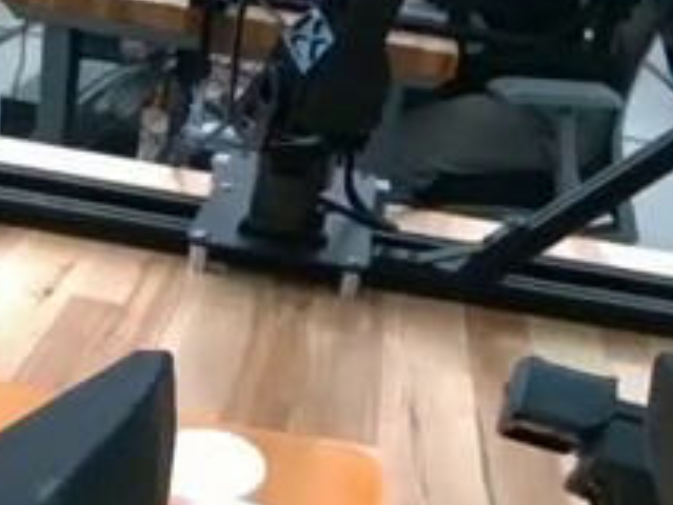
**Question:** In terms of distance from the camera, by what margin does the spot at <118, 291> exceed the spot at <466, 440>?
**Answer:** ~10.4 centimetres

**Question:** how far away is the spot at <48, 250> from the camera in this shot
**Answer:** ~71.2 centimetres

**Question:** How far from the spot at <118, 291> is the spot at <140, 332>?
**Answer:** ~5.7 centimetres

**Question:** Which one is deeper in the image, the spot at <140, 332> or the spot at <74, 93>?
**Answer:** the spot at <74, 93>

